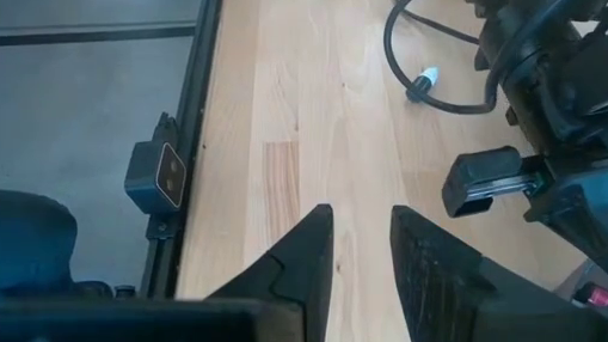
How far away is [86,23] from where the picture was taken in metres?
1.89

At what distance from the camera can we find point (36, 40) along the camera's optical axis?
1840 millimetres

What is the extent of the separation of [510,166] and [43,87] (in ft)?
6.25

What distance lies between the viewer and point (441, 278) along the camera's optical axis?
0.07 m

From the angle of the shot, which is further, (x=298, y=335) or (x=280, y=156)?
(x=280, y=156)

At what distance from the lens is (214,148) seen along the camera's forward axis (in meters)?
0.38

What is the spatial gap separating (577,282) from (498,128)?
6.12 inches

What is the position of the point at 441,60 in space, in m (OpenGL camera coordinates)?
(0.154, 0.124, -0.426)

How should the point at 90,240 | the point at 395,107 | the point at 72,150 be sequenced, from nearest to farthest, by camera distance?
the point at 395,107, the point at 90,240, the point at 72,150

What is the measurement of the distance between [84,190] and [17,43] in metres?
0.97

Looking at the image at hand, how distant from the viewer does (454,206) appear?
0.776 ft

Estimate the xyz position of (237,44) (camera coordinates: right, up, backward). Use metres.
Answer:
(-0.078, 0.149, -0.462)

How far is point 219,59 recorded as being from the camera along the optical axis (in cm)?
45.0

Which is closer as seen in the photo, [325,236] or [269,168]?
[325,236]

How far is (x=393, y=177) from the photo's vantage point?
347 mm

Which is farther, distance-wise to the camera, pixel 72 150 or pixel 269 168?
pixel 72 150

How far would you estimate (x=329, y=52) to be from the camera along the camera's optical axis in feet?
1.46

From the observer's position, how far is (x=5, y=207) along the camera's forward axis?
24.74 inches

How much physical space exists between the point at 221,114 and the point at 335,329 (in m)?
0.24

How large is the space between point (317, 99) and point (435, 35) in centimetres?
17.2

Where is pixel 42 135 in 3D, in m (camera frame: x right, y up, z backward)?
(-0.984, 0.134, -1.517)

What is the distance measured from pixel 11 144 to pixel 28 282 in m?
1.09

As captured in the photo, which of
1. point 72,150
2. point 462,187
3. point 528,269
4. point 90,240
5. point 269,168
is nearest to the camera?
point 462,187
